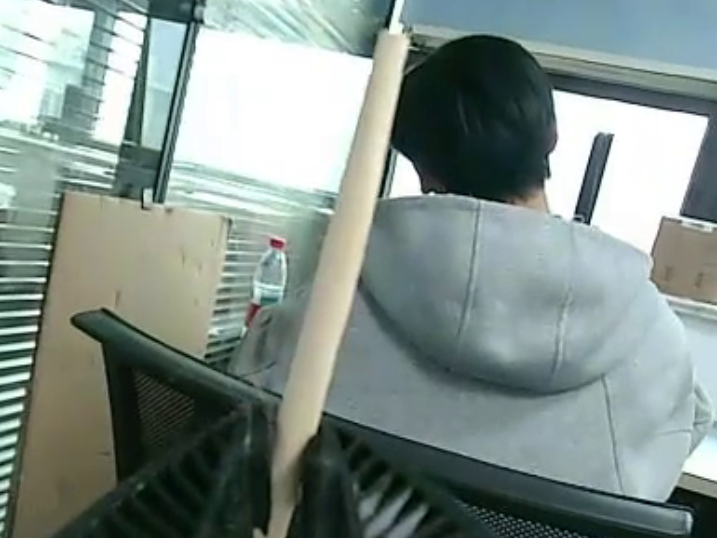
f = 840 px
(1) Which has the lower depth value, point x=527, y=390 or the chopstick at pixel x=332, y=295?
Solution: The chopstick at pixel x=332, y=295.
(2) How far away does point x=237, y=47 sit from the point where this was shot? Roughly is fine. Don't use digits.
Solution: One thousand three hundred fifty-two millimetres.
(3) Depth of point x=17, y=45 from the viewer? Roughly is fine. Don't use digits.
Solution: Nine hundred sixty-five millimetres.
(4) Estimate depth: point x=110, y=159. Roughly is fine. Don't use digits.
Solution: One thousand one hundred thirty millimetres.
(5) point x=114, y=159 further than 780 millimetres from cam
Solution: Yes.
